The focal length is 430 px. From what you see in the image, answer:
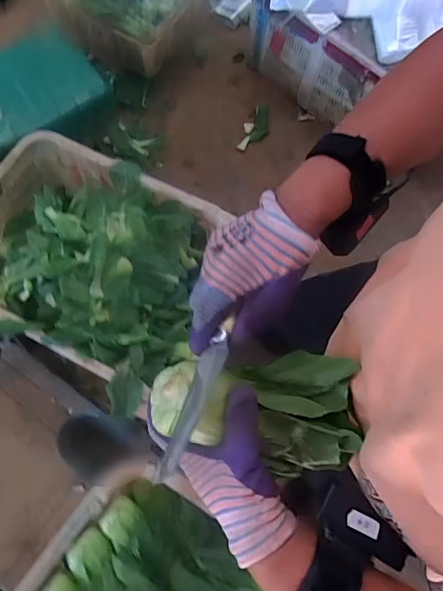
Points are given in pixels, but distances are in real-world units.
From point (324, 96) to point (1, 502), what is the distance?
1.526 metres

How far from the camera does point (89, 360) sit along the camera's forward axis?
0.917 meters

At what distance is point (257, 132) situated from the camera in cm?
153.3

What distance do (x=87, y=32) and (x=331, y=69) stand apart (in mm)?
857

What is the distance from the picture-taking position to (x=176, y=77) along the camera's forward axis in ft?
4.950

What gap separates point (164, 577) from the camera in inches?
27.45

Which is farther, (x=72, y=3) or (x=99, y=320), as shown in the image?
(x=72, y=3)

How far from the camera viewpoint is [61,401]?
3.517 feet

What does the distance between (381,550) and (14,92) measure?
1.321m

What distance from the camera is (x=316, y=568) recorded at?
0.323 m

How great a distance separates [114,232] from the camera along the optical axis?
1.011 meters

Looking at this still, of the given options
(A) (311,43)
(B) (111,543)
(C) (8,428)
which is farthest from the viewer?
(A) (311,43)

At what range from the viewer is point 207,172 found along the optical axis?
1.441 metres

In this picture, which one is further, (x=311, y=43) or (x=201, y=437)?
(x=311, y=43)

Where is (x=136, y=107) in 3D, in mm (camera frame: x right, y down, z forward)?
(-315, -689, 1503)

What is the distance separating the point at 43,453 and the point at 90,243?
1.744 ft

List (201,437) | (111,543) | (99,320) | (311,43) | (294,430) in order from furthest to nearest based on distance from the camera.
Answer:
(311,43) > (99,320) > (111,543) > (294,430) > (201,437)

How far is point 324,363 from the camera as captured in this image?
1.222ft

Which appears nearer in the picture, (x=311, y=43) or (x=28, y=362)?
(x=28, y=362)

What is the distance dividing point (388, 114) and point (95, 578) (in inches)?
30.22

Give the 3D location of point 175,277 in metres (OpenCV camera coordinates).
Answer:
(-0.114, -0.046, 1.003)

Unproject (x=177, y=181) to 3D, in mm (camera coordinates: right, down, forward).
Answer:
(-157, -394, 1430)

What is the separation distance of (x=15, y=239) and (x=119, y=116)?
0.638m
